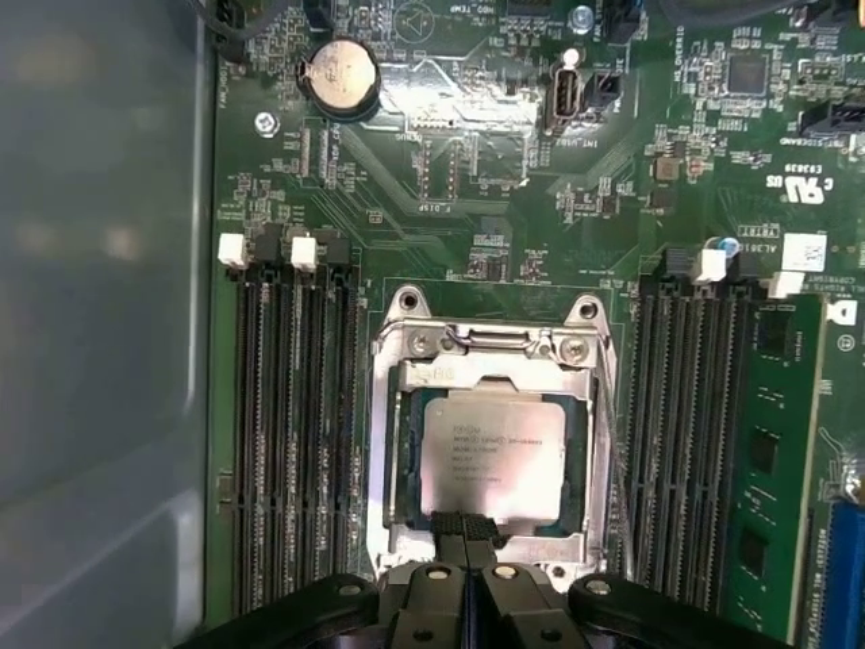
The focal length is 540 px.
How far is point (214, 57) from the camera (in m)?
0.165
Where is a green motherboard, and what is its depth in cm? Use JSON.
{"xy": [473, 177], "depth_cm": 16.7}
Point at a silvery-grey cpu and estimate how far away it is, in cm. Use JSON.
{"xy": [495, 452], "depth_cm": 16.4}
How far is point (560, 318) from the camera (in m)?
0.170
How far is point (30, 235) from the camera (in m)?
0.099
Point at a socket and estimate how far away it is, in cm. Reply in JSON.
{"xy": [396, 460], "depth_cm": 17.0}
